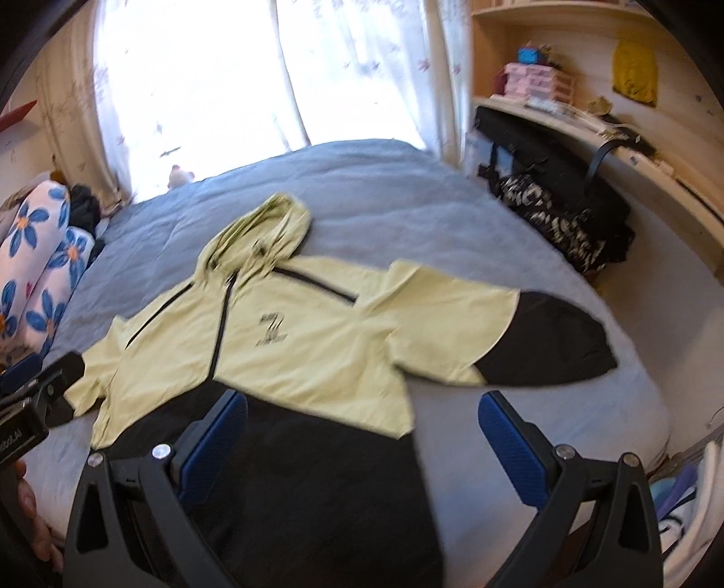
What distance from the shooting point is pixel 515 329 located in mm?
379

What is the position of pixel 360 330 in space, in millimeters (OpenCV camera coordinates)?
(-3, 31, 399)

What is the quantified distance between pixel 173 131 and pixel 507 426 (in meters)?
1.659

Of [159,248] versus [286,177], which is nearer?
[159,248]

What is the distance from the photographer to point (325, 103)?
3.285 feet

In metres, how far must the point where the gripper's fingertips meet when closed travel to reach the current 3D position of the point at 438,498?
0.208

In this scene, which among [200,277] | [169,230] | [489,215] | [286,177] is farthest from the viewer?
[286,177]

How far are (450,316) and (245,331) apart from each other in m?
0.330

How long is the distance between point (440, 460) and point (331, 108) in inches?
53.42

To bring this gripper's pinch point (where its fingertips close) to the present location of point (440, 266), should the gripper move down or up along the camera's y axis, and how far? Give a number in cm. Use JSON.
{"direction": "up", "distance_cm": 11.6}

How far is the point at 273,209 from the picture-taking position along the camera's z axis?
660 mm

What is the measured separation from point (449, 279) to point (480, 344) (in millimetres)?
139

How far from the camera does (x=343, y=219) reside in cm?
64.0

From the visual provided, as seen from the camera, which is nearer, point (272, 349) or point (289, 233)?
point (272, 349)

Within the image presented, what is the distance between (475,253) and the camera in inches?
20.30

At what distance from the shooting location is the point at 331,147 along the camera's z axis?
3.457 ft

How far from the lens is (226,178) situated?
0.995 meters

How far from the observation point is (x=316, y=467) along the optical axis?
10.14 inches

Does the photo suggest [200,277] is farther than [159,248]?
No

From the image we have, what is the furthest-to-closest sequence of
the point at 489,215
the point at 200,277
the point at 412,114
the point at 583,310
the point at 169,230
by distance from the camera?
the point at 412,114 → the point at 169,230 → the point at 489,215 → the point at 200,277 → the point at 583,310

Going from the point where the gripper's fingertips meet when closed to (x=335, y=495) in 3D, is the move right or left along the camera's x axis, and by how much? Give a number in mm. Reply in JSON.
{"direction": "left", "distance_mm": 28}

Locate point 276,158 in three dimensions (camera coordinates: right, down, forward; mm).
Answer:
(-395, -693, 1085)

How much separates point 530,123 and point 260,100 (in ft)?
3.825

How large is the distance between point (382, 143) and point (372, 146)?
0.075 m

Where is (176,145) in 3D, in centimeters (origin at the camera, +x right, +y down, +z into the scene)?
(-97.9, -86.2, 101.1)

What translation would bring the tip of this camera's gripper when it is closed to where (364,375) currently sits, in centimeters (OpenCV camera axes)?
(0.1, 4.9, 22.1)

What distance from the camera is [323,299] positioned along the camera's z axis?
459mm
